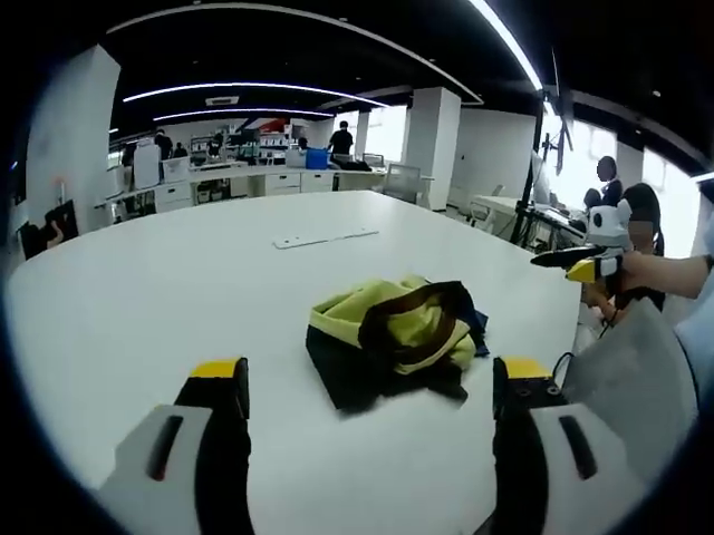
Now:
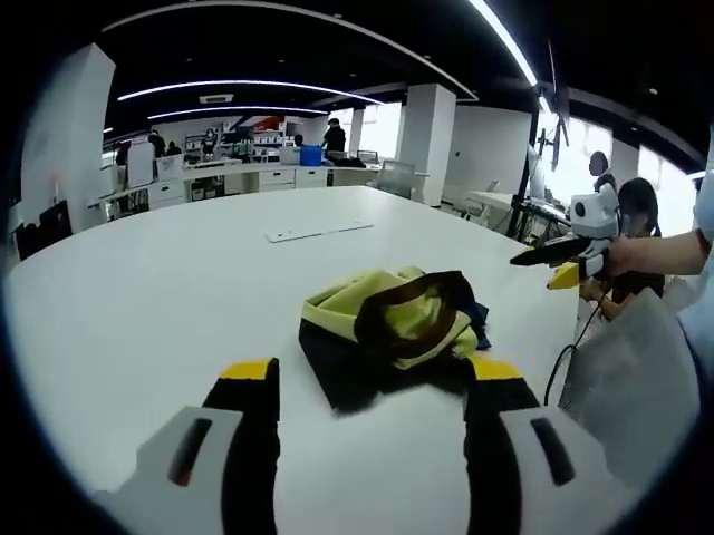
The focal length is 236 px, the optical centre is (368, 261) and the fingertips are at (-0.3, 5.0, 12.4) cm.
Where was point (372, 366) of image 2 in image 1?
[375, 371]
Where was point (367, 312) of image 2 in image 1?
[371, 320]
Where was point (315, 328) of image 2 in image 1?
[321, 334]
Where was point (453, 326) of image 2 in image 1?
[452, 333]
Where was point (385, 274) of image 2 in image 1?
[388, 284]
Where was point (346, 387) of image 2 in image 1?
[350, 390]
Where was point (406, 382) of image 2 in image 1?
[407, 386]
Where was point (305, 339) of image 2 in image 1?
[311, 344]
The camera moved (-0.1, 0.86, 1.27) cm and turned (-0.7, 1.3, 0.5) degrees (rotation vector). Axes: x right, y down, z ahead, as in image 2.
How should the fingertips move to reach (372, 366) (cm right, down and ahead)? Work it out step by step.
Same point in image 1: (375, 371)
Lens distortion: small
With the camera's turn undone = (375, 371) rotated by (0.7, -1.3, -0.5) degrees = (371, 367)
Disparity in x = 371 - 372 = -1 px, too small to triangulate
Estimated depth ~ 20.8 cm
Right of the camera ~ 0.4 cm
Down from the camera ~ 10.0 cm
From the fingertips = (right, down, depth) - fingertips = (0.4, 10.0, 20.8) - (-0.3, 5.0, 12.4) = (0.7, 5.0, 8.4) cm
Between the fingers? no
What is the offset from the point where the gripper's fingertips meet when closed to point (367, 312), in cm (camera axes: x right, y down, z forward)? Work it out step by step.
Same point in image 1: (371, 320)
Lens distortion: small
With the camera's turn undone = (371, 320) rotated by (0.7, -1.3, -0.5) degrees = (366, 317)
Disparity in y = 317 - 312 = 5 px, too small to triangulate
Estimated depth ~ 22.0 cm
Right of the camera = (x - centre x) * depth / focal length = (367 - 368) * 22.0 / 236 = -0.1 cm
Down from the camera = (y - centre y) * depth / focal length = (312 - 261) * 22.0 / 236 = 4.8 cm
From the fingertips = (right, down, depth) - fingertips = (-0.1, 4.8, 22.0) - (-0.3, 5.0, 12.4) = (0.2, -0.2, 9.6) cm
Between the fingers? no
